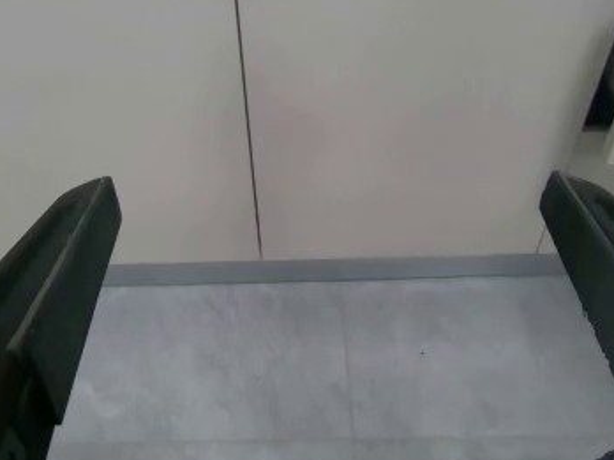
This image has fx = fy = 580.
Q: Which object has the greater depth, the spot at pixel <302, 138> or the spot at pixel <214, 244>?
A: spot at pixel <214, 244>
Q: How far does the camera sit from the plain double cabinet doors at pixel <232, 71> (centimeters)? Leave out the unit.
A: 64.0
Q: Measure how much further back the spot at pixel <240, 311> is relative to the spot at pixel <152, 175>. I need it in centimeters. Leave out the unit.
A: 20.3
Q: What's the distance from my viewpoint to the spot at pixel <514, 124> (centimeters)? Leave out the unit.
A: 71.1
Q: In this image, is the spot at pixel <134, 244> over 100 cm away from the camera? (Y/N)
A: N.
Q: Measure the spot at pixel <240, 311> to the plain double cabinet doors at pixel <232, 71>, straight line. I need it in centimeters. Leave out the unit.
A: 43.7
